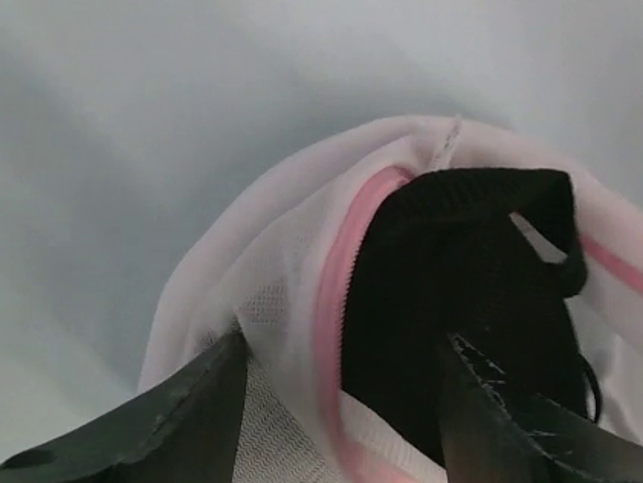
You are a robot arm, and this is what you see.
- Please tell me the depth of point x=28, y=109 as seen from the camera.
- 17.2 centimetres
- Work out how far point x=20, y=333 is from the camera's viewpoint.
- 18.2 centimetres
- Compute the depth of point x=72, y=184 in camera coordinates.
- 17.8 centimetres
- What is the direct line distance between point x=23, y=356 and point x=20, y=333?
- 0.7 centimetres
- In this picture, how far from the camera is point x=264, y=257?
- 13.5 centimetres
